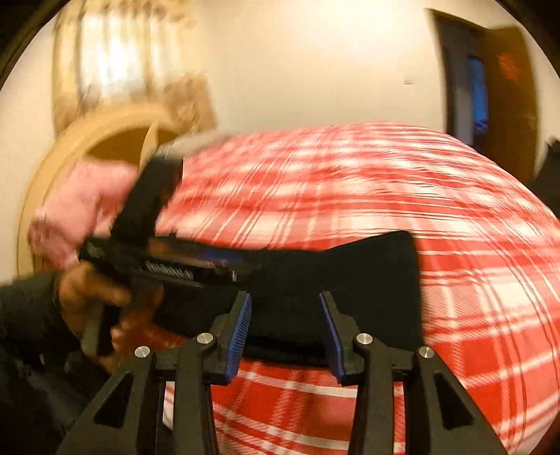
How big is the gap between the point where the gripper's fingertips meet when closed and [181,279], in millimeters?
72

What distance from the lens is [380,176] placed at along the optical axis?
1.504 ft

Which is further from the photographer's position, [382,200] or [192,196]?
[192,196]

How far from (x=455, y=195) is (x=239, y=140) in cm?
124.6

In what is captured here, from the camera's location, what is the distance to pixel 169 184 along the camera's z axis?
16.9cm

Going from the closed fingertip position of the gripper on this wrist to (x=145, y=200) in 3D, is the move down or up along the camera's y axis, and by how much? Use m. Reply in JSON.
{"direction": "up", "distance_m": 0.069}

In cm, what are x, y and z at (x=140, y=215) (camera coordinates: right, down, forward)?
(-11.1, -2.0, 14.2)

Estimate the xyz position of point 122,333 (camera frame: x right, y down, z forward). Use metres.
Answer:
(-0.157, 0.091, 0.153)

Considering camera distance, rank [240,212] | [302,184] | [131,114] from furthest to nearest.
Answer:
[131,114] > [302,184] > [240,212]

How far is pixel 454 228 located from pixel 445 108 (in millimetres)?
2442

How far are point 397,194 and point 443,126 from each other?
7.647ft

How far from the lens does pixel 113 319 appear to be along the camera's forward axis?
0.479ft

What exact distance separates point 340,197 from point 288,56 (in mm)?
2182

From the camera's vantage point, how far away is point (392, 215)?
0.31 m

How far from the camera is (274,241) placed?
0.33 metres

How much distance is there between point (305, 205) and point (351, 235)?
0.482ft

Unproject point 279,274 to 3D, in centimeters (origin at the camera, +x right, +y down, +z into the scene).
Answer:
(-0.3, 3.7, 23.4)

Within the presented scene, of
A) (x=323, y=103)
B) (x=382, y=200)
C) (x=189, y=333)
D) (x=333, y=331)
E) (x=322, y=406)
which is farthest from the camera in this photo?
(x=323, y=103)

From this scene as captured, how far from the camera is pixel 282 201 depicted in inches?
17.48

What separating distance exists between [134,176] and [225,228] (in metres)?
0.74

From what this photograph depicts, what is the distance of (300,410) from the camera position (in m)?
0.12

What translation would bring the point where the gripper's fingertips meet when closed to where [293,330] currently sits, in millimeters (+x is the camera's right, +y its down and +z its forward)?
(8, 39, 41)

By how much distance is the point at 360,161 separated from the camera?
56.5 cm

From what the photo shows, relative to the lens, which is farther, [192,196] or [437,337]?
[192,196]

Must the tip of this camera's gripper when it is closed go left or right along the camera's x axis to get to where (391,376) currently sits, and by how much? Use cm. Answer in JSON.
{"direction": "right", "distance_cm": 3.5}

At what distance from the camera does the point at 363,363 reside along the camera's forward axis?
64 mm

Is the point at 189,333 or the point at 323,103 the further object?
the point at 323,103
